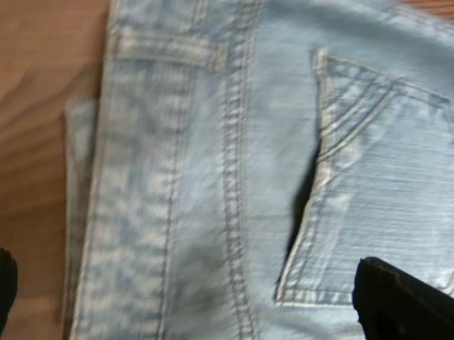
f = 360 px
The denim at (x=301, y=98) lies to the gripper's right.
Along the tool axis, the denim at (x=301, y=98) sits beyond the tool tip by 104mm.
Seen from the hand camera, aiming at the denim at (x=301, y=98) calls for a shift up.
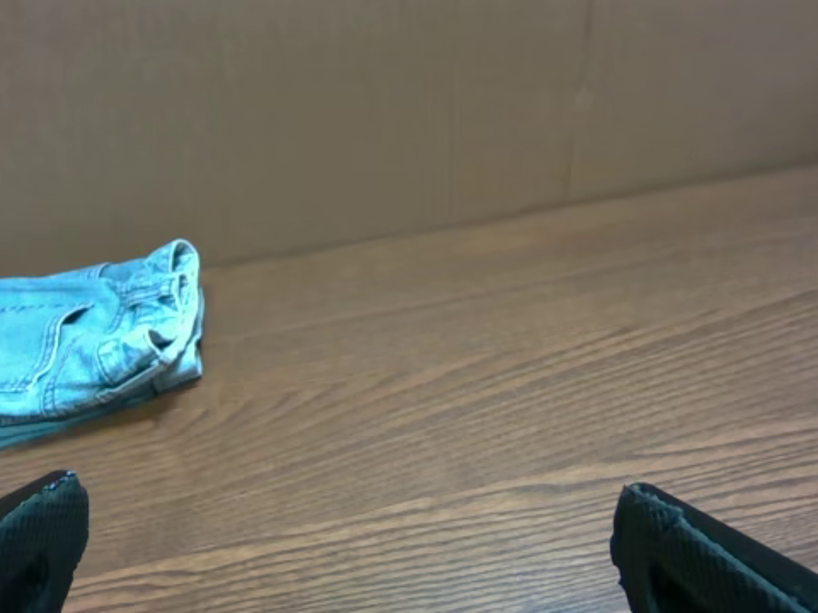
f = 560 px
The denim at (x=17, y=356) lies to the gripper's left.
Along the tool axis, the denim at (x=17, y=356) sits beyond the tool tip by 289mm.
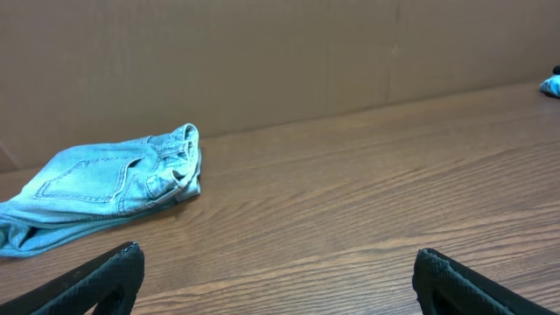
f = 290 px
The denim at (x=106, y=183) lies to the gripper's left.
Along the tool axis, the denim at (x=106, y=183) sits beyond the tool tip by 289mm.
